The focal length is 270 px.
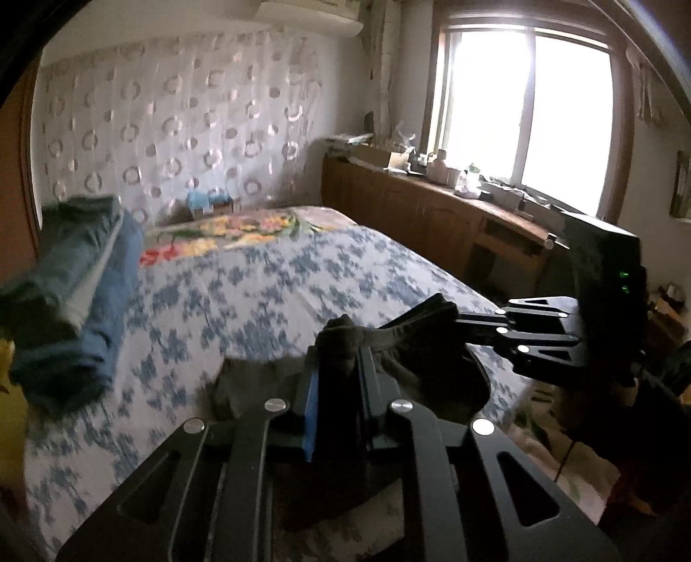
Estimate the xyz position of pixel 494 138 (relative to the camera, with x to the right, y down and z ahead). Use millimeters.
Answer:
(1026, -1010, 1324)

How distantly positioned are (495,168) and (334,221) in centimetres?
115.0

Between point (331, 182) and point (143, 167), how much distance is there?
1455mm

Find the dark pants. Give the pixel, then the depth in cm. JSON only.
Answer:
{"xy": [415, 362], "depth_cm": 16.9}

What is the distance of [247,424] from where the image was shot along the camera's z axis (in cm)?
6.8

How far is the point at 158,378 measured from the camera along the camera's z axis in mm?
209

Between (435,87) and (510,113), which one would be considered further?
(435,87)

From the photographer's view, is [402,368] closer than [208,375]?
Yes

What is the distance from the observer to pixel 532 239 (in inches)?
38.03

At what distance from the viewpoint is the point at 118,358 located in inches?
8.42

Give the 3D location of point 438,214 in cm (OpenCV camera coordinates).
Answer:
(55.2, -43.4, 136.2)

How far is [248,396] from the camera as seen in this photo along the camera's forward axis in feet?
0.645

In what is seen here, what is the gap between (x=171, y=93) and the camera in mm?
1110

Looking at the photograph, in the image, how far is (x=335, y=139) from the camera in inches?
73.15

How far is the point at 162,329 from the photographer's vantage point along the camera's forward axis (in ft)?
0.862

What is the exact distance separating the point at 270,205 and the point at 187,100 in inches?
41.79

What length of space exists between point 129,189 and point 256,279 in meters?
1.730

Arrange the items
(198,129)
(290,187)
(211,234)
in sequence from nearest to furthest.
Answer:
(211,234) < (198,129) < (290,187)
